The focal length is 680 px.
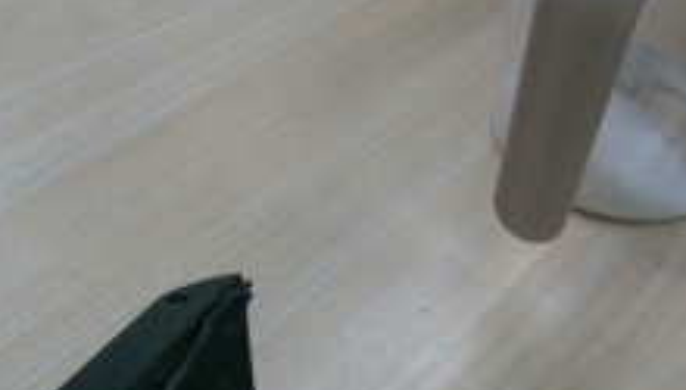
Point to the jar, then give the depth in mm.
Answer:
(675,88), 149 mm

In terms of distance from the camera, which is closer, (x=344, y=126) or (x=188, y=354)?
(x=188, y=354)

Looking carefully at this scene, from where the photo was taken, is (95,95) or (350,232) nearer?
(350,232)

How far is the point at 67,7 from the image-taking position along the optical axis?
0.857 ft

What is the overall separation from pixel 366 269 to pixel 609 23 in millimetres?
90

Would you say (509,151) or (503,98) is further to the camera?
(503,98)

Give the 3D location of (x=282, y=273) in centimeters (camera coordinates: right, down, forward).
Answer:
(-1.5, 2.0, 17.8)

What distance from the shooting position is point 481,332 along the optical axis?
6.37 inches

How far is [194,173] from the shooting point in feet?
0.667

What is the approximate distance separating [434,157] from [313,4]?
0.089 metres

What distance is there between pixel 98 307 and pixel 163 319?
0.321ft

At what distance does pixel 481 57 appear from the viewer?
0.776 ft

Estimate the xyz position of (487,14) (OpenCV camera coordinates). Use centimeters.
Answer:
(5.5, -6.7, 25.4)

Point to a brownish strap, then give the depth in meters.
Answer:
(569, 76), 0.121 meters

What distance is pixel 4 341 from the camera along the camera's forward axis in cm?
16.9

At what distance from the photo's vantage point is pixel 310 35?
24.7 cm

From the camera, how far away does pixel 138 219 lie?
19.3 cm

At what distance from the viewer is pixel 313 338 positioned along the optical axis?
164mm

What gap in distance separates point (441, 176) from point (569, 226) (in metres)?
0.040
